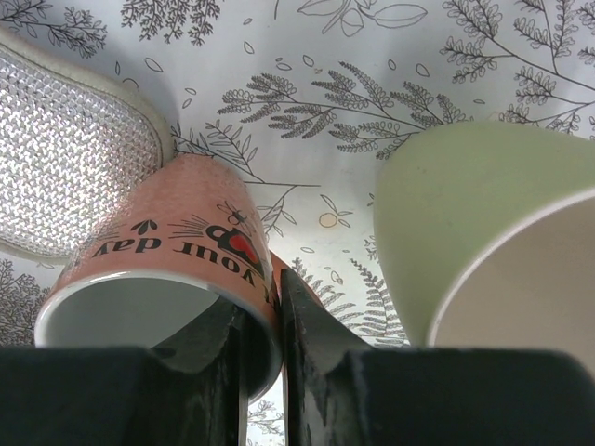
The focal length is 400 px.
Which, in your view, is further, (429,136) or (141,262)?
(429,136)

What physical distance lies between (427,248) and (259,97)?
0.10 m

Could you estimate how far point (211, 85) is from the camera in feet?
0.55

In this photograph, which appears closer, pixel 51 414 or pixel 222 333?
pixel 51 414

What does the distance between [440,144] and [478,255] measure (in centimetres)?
6.8

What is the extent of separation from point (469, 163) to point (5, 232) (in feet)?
0.64

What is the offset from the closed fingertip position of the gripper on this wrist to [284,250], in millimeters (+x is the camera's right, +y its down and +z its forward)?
(4, -6, 55)

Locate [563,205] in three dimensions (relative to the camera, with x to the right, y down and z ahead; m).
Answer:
(0.055, -0.004, 0.088)

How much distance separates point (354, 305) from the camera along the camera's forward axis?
0.22 meters

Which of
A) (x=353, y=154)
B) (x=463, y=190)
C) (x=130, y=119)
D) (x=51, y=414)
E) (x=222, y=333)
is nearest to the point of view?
(x=51, y=414)

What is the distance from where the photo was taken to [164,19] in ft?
0.51

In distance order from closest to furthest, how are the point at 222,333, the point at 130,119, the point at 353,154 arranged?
the point at 222,333 < the point at 130,119 < the point at 353,154

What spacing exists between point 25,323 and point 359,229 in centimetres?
19.2

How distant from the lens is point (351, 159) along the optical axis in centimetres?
18.6

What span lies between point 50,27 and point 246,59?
0.08 m

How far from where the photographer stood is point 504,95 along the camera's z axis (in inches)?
6.99

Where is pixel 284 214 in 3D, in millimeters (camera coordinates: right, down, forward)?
(-6, -4, 195)

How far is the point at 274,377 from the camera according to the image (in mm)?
124

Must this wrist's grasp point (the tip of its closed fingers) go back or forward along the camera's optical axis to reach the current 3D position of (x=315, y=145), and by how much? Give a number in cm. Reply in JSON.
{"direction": "forward", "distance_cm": 3.3}

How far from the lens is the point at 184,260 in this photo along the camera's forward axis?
10.1 centimetres

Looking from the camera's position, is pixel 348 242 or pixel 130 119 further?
pixel 348 242

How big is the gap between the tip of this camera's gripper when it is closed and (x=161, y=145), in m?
0.07

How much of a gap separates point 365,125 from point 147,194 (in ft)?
0.32

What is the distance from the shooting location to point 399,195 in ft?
0.47

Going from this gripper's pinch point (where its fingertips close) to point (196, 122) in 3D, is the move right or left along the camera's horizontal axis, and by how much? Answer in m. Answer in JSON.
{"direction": "left", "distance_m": 0.033}

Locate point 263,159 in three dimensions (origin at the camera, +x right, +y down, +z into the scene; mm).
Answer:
(-16, -29, 183)

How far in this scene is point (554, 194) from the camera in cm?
9.0
